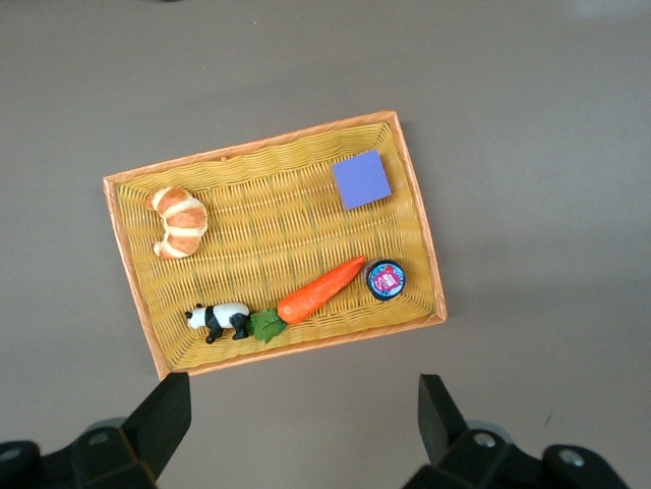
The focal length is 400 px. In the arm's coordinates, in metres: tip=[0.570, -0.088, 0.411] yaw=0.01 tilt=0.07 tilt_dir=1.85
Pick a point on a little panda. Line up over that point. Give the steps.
Little panda: pixel (222, 316)
Going straight down, the gripper lands at: (327, 287)
Error right in the image: about -0.145 m
Error up in the image: about -0.037 m
Image right, in the arm's axes = (cos(yaw), sin(yaw)) = (cos(0.01), sin(0.01)) = (1.000, 0.010)
Image up, in the arm's axes = (-sin(yaw), cos(yaw)) = (-0.010, 1.000)
Move = error right * image right + error up * image up = -0.145 * (1.000, 0.010) + (-0.037) * (-0.010, 1.000) = (-0.145, -0.038) m
Target = tip + move = (0.570, -0.088) + (-0.145, -0.038) = (0.425, -0.126) m
Distance to move = sqrt((-0.145)^2 + (-0.038)^2) = 0.150 m
Lined up to begin with (within 0.02 m)? 0.150 >= 0.02, so no
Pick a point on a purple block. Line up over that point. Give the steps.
Purple block: pixel (360, 177)
Going straight down, the gripper lands at: (327, 287)
Error right in the image: about 0.046 m
Error up in the image: about 0.144 m
Image right, in the arm's axes = (cos(yaw), sin(yaw)) = (cos(0.01), sin(0.01)) = (1.000, 0.010)
Image up, in the arm's axes = (-sin(yaw), cos(yaw)) = (-0.010, 1.000)
Move = error right * image right + error up * image up = 0.046 * (1.000, 0.010) + 0.144 * (-0.010, 1.000) = (0.045, 0.144) m
Target = tip + move = (0.570, -0.088) + (0.045, 0.144) = (0.615, 0.056) m
Distance to move = sqrt(0.045^2 + 0.144^2) = 0.151 m
Lined up to begin with (within 0.02 m)? 0.151 >= 0.02, so no
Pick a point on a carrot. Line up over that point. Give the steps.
Carrot: pixel (301, 303)
Going straight down, the gripper lands at: (327, 287)
Error right in the image: about -0.035 m
Error up in the image: about -0.020 m
Image right, in the arm's axes = (cos(yaw), sin(yaw)) = (cos(0.01), sin(0.01)) = (1.000, 0.010)
Image up, in the arm's axes = (-sin(yaw), cos(yaw)) = (-0.010, 1.000)
Move = error right * image right + error up * image up = -0.035 * (1.000, 0.010) + (-0.020) * (-0.010, 1.000) = (-0.035, -0.020) m
Target = tip + move = (0.570, -0.088) + (-0.035, -0.020) = (0.535, -0.108) m
Distance to move = sqrt((-0.035)^2 + (-0.020)^2) = 0.040 m
Lined up to begin with (within 0.02 m)? 0.040 >= 0.02, so no
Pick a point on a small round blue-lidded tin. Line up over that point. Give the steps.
Small round blue-lidded tin: pixel (385, 275)
Going straight down, the gripper lands at: (327, 287)
Error right in the image: about 0.073 m
Error up in the image: about 0.020 m
Image right, in the arm's axes = (cos(yaw), sin(yaw)) = (cos(0.01), sin(0.01)) = (1.000, 0.010)
Image up, in the arm's axes = (-sin(yaw), cos(yaw)) = (-0.010, 1.000)
Move = error right * image right + error up * image up = 0.073 * (1.000, 0.010) + 0.020 * (-0.010, 1.000) = (0.073, 0.021) m
Target = tip + move = (0.570, -0.088) + (0.073, 0.021) = (0.643, -0.067) m
Distance to move = sqrt(0.073^2 + 0.021^2) = 0.076 m
Lined up to begin with (within 0.02 m)? 0.076 >= 0.02, so no
